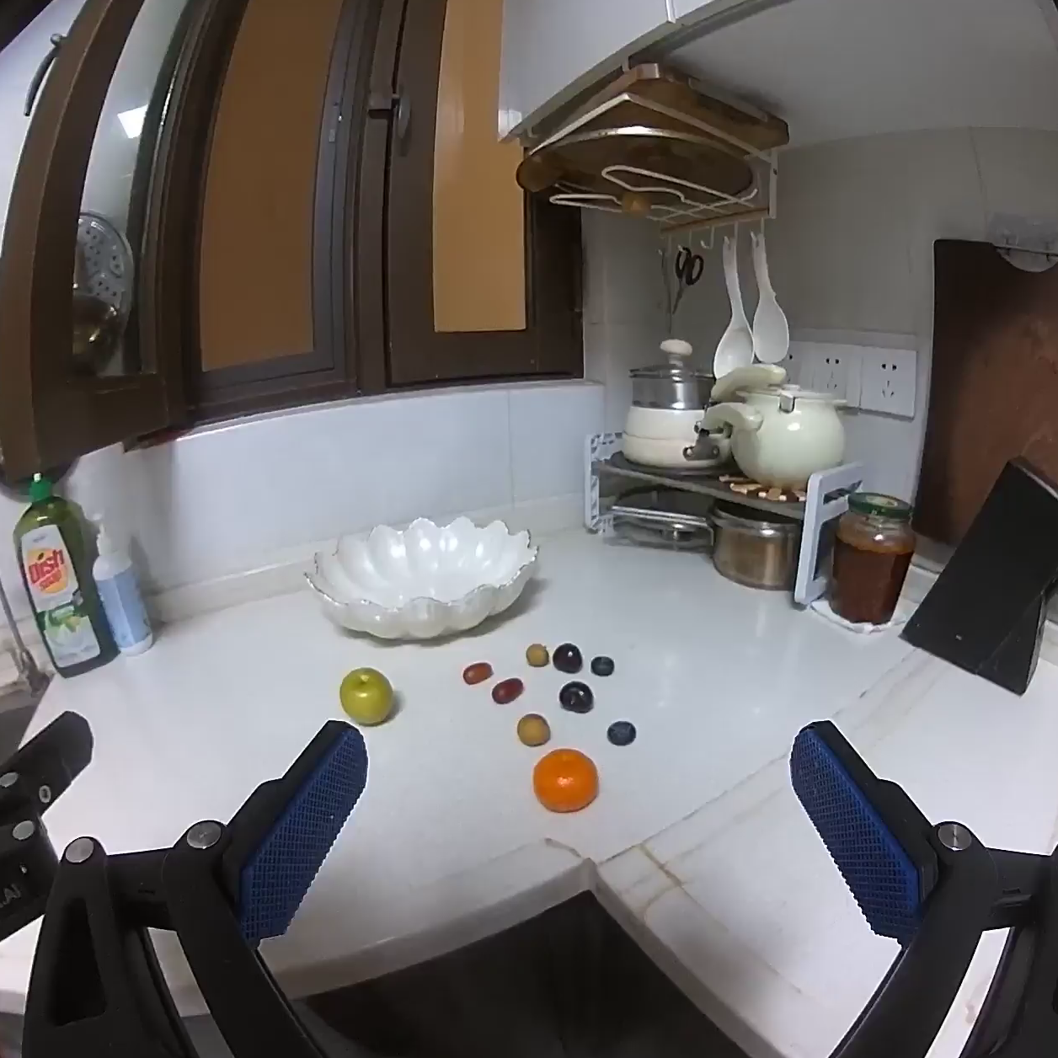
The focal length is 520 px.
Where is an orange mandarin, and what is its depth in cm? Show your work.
Pixel: (566, 780)
Endpoints: (532, 781), (599, 781)
Apparent size = 599 − 532 = 67 px
Physical size ≈ 4.5 cm
Depth = focal length × physical size ÷ apparent size = 520 × 4.5 ÷ 67 = 34.9 cm
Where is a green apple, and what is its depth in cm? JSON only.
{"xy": [366, 696], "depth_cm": 39.6}
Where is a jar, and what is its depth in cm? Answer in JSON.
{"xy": [869, 558], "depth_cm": 52.5}
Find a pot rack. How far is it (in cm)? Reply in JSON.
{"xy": [705, 488], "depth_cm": 67.0}
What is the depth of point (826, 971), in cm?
19.5
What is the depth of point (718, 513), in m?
0.68
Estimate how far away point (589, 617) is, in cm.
60.1
